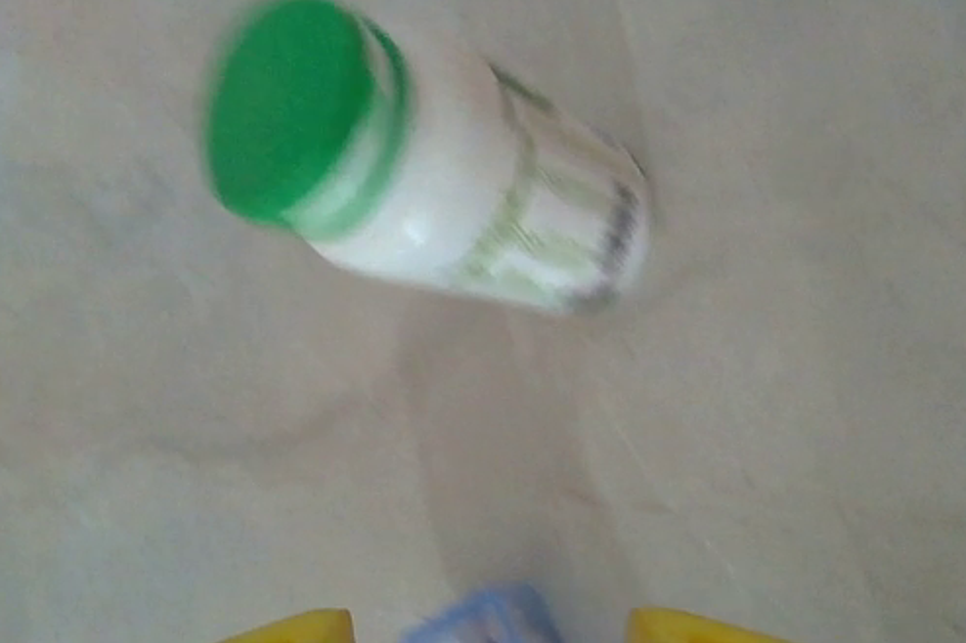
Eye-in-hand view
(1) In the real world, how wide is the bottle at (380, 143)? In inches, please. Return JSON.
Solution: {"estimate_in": 1.8}
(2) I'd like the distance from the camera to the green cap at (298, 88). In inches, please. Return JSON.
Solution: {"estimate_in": 5.0}
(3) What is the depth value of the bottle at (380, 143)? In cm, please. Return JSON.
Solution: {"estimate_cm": 12.7}
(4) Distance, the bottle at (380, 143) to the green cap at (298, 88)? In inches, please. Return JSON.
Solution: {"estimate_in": 0.6}
